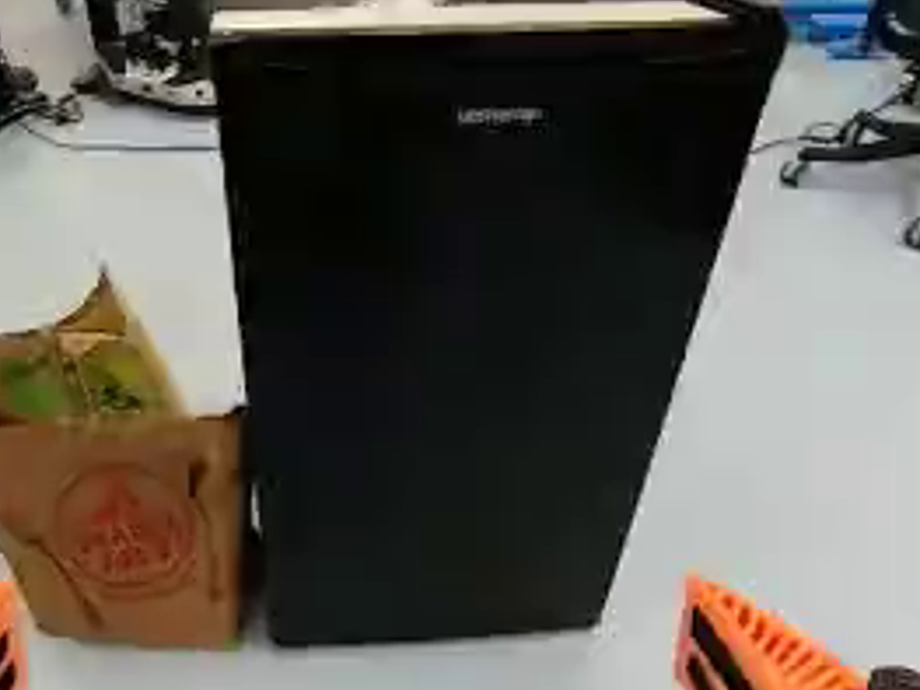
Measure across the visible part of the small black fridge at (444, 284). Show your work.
Physical size: about 43.0 cm
Edge pixels: (240, 288), (705, 280)
Apparent size = sqrt((705 - 240)^2 + (288 - 280)^2) = 465 px
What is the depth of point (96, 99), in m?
2.663
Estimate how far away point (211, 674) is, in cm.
107.6
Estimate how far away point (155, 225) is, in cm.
202.0
